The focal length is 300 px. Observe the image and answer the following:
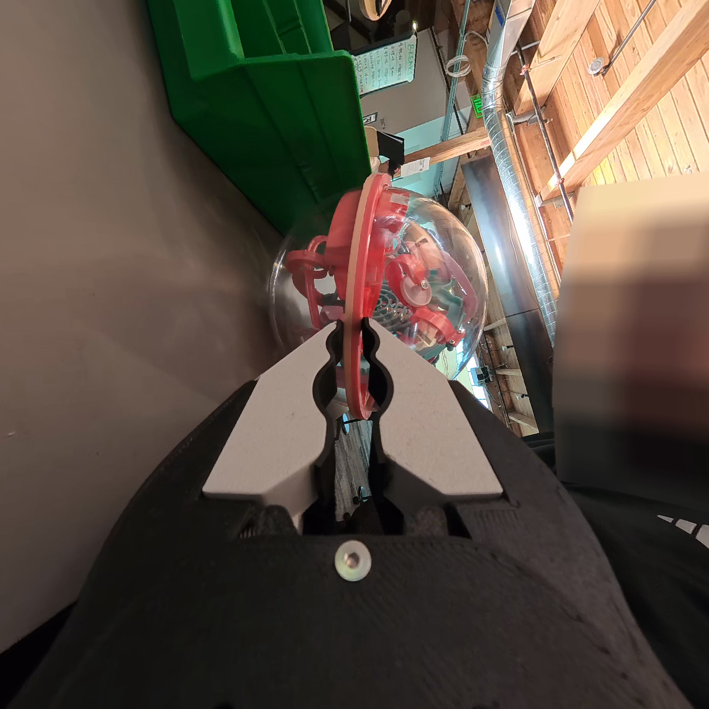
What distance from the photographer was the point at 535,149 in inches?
162.17

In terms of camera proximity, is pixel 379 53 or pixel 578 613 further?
pixel 379 53

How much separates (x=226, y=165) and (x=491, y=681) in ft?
0.850

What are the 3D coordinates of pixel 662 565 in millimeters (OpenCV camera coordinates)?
(198, 136, 192)

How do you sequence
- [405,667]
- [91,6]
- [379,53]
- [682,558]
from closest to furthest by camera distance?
[405,667]
[91,6]
[682,558]
[379,53]

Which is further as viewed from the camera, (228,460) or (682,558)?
(682,558)

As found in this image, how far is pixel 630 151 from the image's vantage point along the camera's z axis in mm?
2955

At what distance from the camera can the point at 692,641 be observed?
0.165 m

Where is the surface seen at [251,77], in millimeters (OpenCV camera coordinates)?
(-51, -137, 147)

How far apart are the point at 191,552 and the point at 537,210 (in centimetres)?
478.3

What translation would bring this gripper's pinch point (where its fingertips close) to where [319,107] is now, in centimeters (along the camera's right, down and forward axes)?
(-2.0, -12.4, 1.7)

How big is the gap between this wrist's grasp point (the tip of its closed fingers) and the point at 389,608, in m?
0.120

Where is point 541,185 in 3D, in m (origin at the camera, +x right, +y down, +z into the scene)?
(2.562, -2.314, 4.066)

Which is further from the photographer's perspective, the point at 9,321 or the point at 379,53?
the point at 379,53

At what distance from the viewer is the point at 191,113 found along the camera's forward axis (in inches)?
6.39

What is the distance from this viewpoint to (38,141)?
0.091 m

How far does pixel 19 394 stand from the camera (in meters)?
0.072

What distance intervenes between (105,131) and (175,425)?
12.0cm

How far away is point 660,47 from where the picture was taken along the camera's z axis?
2112 millimetres

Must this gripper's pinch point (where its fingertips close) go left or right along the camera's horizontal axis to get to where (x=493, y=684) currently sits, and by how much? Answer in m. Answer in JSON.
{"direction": "right", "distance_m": 0.018}

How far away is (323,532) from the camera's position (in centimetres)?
24.1

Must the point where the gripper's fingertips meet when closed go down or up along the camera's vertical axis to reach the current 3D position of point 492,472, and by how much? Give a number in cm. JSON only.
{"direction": "down", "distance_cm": 4.2}

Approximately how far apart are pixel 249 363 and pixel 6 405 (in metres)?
0.114

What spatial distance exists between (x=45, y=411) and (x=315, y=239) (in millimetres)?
131

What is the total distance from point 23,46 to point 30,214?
6.0 cm

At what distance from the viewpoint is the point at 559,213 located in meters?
3.981

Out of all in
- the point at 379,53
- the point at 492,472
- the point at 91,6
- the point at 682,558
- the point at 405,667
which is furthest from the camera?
the point at 379,53
